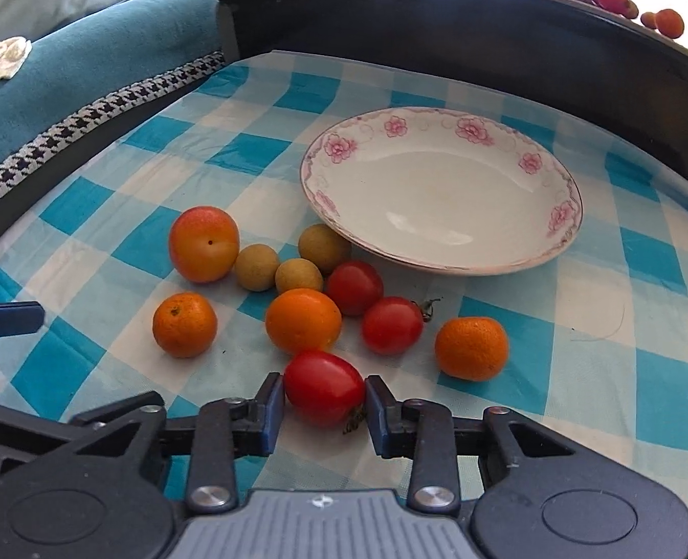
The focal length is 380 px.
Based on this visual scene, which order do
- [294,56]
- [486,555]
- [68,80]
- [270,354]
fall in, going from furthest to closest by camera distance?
[294,56] → [68,80] → [270,354] → [486,555]

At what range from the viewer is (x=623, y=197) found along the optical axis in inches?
10.15

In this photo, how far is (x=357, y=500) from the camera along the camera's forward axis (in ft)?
0.182

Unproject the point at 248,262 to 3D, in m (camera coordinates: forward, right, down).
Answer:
(0.203, -0.052, -0.010)

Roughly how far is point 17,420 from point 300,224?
0.199 m

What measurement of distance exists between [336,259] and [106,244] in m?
0.173

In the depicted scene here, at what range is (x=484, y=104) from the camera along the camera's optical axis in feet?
1.054

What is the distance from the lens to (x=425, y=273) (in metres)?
0.214

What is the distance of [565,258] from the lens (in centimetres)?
21.9

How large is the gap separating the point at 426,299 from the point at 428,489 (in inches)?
5.92

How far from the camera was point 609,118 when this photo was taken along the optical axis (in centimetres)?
27.3

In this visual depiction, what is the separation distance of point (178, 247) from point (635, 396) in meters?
0.261

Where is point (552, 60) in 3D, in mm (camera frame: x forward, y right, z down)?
(264, 191, -200)

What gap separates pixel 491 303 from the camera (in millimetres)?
200

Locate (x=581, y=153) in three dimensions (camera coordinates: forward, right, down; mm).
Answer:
(298, 229, -123)

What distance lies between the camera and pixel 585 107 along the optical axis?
0.279 meters

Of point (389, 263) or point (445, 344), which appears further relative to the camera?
point (389, 263)

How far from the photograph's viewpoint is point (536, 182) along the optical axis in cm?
24.5

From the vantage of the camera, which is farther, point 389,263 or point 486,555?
point 389,263

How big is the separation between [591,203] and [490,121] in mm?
105

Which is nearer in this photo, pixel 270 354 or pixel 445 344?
pixel 445 344

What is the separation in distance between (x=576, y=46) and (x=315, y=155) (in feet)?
0.846

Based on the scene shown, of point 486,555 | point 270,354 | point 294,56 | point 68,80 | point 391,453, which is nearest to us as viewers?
point 486,555
